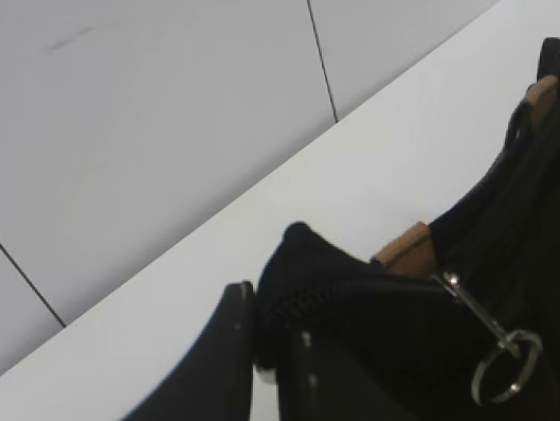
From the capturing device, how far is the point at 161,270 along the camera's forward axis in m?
0.516

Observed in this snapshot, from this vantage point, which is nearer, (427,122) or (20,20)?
(20,20)

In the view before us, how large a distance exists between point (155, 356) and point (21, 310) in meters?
0.151

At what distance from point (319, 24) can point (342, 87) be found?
0.090 meters

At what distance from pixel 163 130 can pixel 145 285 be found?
154mm

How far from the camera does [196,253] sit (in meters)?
0.522

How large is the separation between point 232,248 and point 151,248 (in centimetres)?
9.9

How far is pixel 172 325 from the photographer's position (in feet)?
1.502

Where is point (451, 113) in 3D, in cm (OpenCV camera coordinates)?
(19.5, -11.0, 59.7)

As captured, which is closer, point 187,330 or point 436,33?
point 187,330

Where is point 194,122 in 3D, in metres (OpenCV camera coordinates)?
(-0.090, -0.092, 0.536)

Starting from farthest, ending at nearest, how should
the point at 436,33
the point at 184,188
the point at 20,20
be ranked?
the point at 436,33 → the point at 184,188 → the point at 20,20

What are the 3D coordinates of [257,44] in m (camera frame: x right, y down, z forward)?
(-0.024, -0.179, 0.551)

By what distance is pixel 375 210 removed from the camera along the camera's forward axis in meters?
0.507

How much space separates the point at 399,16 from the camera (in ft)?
2.209

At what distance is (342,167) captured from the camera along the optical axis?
573 mm

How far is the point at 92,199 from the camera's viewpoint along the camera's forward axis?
496mm

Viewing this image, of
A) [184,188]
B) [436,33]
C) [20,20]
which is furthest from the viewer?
[436,33]

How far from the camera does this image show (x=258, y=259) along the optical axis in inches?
19.44

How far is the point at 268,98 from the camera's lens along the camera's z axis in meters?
0.586

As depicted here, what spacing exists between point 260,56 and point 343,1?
13.0 centimetres

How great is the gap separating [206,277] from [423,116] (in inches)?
12.42

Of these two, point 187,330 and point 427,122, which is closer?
point 187,330
